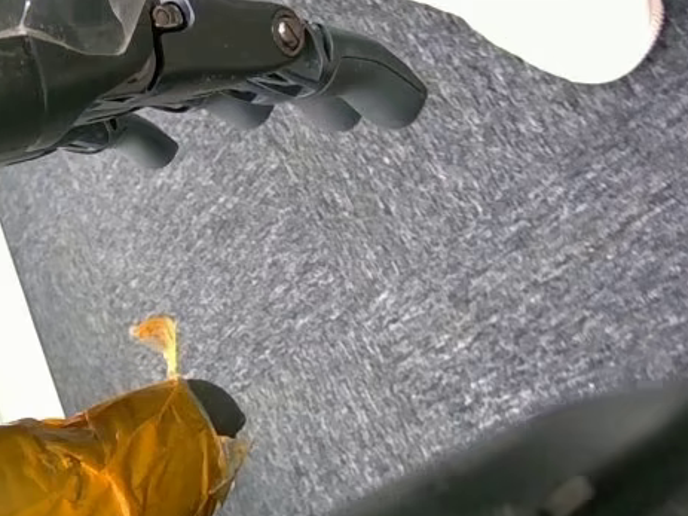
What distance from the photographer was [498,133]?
64.1 cm

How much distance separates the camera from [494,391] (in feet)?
2.19

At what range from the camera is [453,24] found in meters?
0.66

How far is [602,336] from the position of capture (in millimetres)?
599

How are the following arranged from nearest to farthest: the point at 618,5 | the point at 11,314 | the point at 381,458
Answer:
1. the point at 618,5
2. the point at 381,458
3. the point at 11,314

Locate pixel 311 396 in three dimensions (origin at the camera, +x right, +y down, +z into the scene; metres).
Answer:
(-0.045, 0.179, 0.824)

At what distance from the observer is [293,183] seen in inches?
31.97

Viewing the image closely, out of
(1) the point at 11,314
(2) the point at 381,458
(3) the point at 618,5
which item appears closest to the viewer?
(3) the point at 618,5

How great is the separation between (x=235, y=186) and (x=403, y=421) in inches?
15.12

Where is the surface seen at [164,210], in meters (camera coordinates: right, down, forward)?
(-0.284, -0.075, 0.982)

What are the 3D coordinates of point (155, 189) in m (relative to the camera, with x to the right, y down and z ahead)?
(-0.301, -0.109, 0.992)

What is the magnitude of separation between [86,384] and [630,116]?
1.02 metres

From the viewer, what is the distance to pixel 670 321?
0.56m

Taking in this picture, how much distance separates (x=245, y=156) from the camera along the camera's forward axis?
862 mm

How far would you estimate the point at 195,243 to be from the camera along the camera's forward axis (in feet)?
3.10

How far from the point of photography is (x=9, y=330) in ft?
4.24

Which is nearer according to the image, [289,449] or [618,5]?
[618,5]

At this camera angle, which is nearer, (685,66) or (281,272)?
(685,66)

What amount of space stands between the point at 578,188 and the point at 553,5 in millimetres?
154

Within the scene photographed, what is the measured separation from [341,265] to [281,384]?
0.20m

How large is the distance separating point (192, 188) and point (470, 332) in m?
0.47

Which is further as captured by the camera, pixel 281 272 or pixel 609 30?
pixel 281 272

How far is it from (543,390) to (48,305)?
39.74 inches
